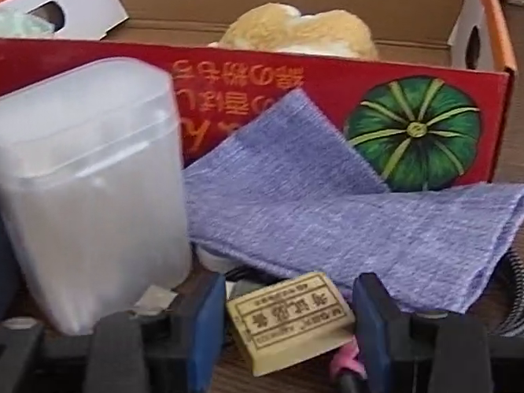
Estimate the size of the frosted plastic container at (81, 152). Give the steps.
Real span ≈ 8.4 cm
Edges: (62, 74), (137, 298)
Span in pixels = sqrt((137 - 62)^2 + (298 - 74)^2) = 236 px
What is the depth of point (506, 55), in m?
0.24
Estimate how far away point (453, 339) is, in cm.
8.6
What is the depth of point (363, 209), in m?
0.22
